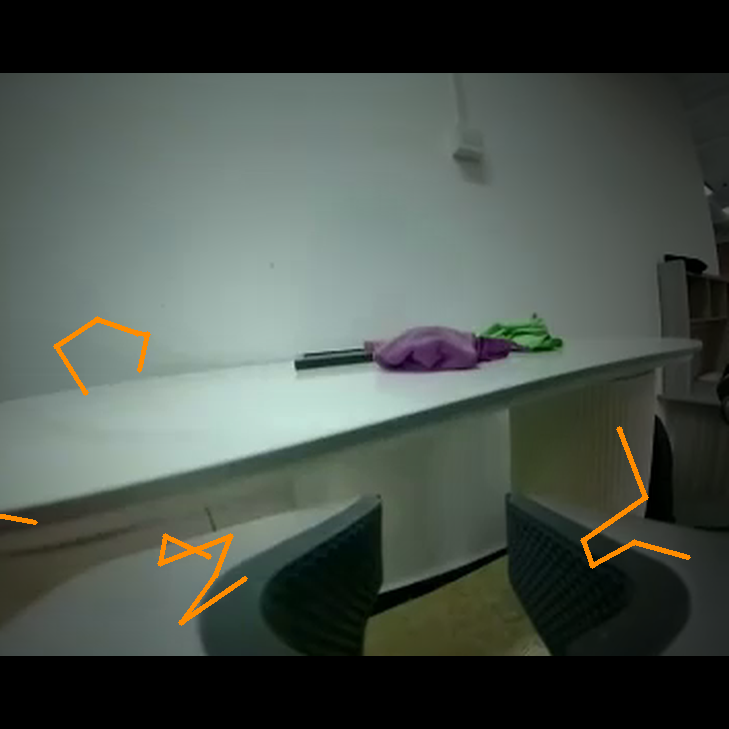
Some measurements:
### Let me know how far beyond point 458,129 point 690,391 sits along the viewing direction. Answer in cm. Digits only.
12.0

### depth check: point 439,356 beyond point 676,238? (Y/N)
N

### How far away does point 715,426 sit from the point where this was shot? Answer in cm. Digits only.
73.4

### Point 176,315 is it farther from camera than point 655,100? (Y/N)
N

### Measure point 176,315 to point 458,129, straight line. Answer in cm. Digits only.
87.2

